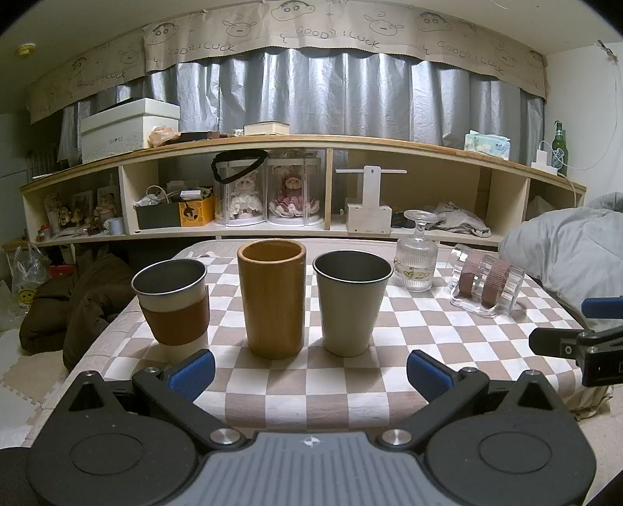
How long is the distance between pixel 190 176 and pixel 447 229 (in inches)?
38.63

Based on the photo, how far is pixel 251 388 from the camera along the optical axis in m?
0.280

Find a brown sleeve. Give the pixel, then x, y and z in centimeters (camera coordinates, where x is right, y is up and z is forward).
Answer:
[176,325], at (-13.4, -4.1, 27.0)

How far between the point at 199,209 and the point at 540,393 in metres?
0.985

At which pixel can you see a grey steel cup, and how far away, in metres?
[351,301], 0.282 metres

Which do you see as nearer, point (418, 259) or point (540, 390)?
point (540, 390)

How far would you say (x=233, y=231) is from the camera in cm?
87.0

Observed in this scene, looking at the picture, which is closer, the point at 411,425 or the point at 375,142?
the point at 411,425

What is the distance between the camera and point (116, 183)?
100.2 centimetres

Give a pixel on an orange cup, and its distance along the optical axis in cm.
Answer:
(273, 297), 28.5 cm

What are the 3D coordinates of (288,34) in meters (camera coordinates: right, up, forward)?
(-0.085, 0.947, 0.799)

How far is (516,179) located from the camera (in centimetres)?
81.2

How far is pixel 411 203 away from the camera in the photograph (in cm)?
103.7

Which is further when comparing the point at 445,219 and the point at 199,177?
the point at 199,177

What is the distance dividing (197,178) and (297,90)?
51.5 cm

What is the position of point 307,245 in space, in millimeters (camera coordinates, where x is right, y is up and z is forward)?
(-8, 99, 733)

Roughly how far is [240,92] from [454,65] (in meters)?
0.880

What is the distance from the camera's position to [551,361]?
0.936ft

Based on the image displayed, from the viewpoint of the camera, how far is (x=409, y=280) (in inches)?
18.02

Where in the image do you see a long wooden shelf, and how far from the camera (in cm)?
(329,188), 80.5 cm

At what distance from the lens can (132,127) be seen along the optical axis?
708 mm
